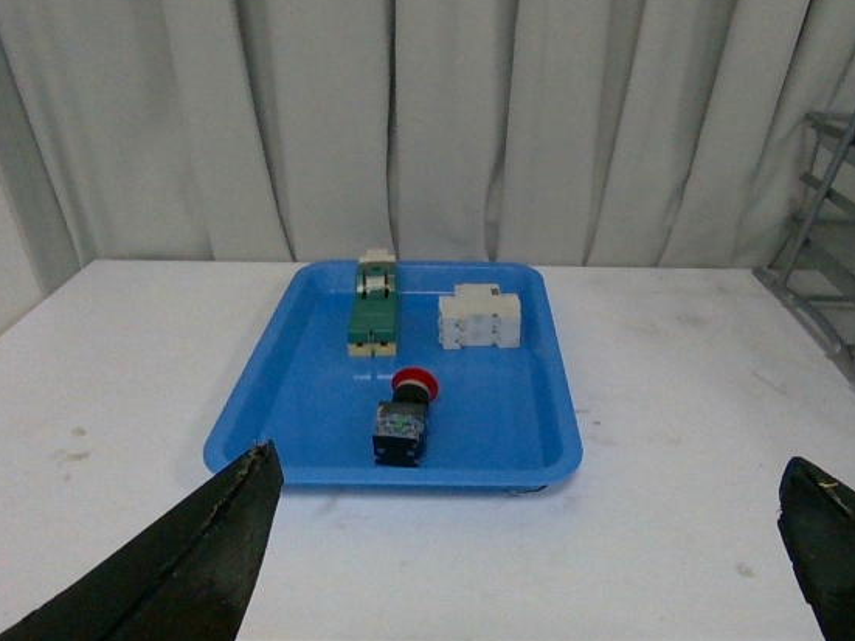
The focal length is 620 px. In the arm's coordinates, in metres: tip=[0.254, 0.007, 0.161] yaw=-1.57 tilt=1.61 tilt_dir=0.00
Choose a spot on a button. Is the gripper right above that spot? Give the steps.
Button: pixel (404, 419)
Spot straight below the gripper: below the picture
Offset right in the picture ≈ -0.047 m
Offset up in the picture ≈ 0.294 m
Picture right, in the arm's axes = (cos(yaw), sin(yaw)) = (cos(-1.57), sin(-1.57)) = (0.001, -1.000)
Picture up, in the arm's axes = (-sin(yaw), cos(yaw)) = (1.000, 0.001)
Move = offset right × picture right + offset up × picture up = -0.047 × (0.001, -1.000) + 0.294 × (1.000, 0.001) = (0.294, 0.047) m
Goal = tip + move = (0.254, 0.007) + (0.294, 0.047) = (0.548, 0.054) m
Distance to move = √(0.294² + 0.047²) = 0.298 m
Lined up (within 0.02 m)? 0.298 ≥ 0.02, so no
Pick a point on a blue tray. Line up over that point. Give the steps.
Blue tray: pixel (511, 436)
Spot straight below the gripper: below the picture
Offset right in the picture ≈ 0.036 m
Offset up in the picture ≈ 0.316 m
Picture right, in the arm's axes = (cos(yaw), sin(yaw)) = (cos(-1.57), sin(-1.57)) = (0.001, -1.000)
Picture up, in the arm's axes = (-sin(yaw), cos(yaw)) = (1.000, 0.001)
Move = offset right × picture right + offset up × picture up = 0.036 × (0.001, -1.000) + 0.316 × (1.000, 0.001) = (0.316, -0.036) m
Goal = tip + move = (0.254, 0.007) + (0.316, -0.036) = (0.570, -0.029) m
Distance to move = √(0.316² + (-0.036)²) = 0.318 m
Lined up to begin with (within 0.02 m)? 0.318 ≥ 0.02, so no
